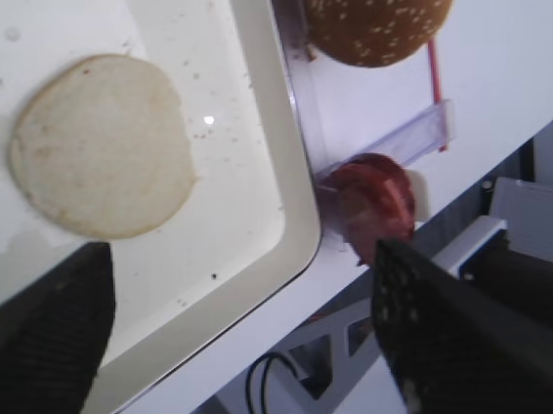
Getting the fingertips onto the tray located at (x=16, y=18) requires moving 9 centimeters to the left, 5 centimeters up and 11 centimeters forward.
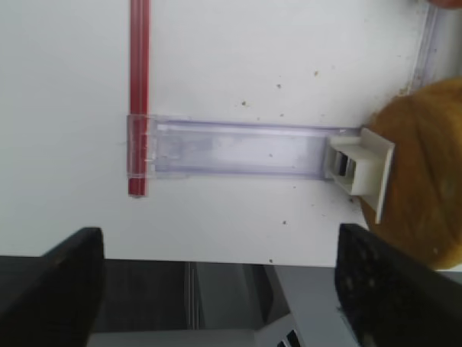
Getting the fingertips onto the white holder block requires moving 7 centimeters to the right, 0 centimeters up and 8 centimeters forward.
